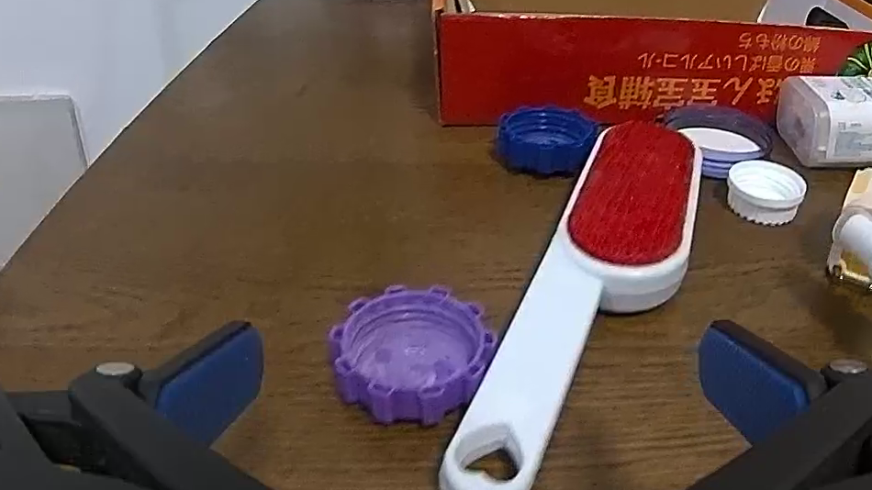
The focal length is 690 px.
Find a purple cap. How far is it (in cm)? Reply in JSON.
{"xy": [411, 354], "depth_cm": 22.1}
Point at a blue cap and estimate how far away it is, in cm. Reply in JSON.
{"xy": [544, 140], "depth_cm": 36.7}
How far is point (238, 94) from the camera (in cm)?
45.6
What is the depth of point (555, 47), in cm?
38.7
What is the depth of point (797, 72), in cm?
40.3
